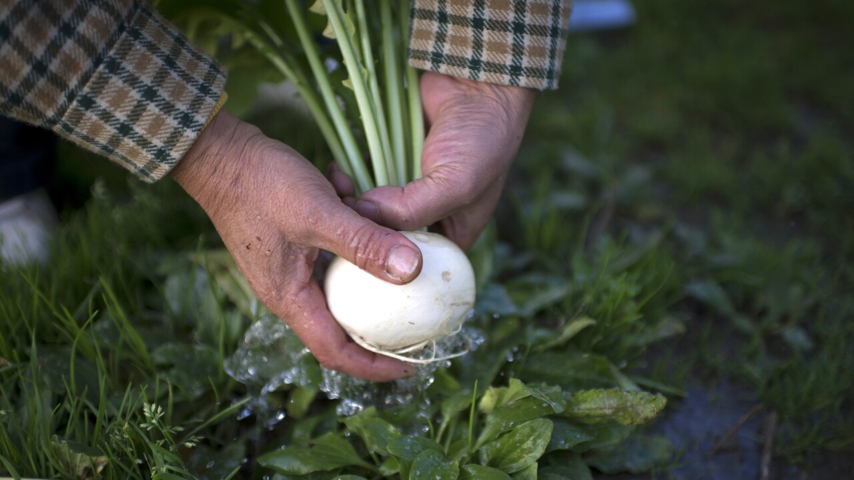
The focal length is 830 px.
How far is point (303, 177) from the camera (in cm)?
39.4
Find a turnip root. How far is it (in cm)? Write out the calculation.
Pixel: (404, 303)
Edges: (334, 315), (474, 285)
Size in the image = √((474 − 334)² + (315 − 285)²) = 143 px
Real size ≈ 7.2 cm
Distance from the camera = focal length × real size ÷ size in the image = 830 × 7.2 ÷ 143 = 41.8 cm
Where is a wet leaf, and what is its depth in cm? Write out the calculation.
Pixel: (313, 457)
Edges: (258, 462), (372, 465)
Size in the image = √((372 − 258)² + (465 − 462)²) = 114 px
Real size ≈ 5.6 cm
Distance from the camera = focal length × real size ÷ size in the image = 830 × 5.6 ÷ 114 = 40.8 cm
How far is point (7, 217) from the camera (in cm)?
54.2
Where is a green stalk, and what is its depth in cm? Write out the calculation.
Pixel: (305, 96)
Edges: (249, 29), (351, 176)
Size in the image = √((351 − 249)² + (176 − 29)²) = 179 px
Real size ≈ 10.3 cm
Distance from the camera = focal length × real size ÷ size in the image = 830 × 10.3 ÷ 179 = 47.8 cm
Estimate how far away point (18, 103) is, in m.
0.366
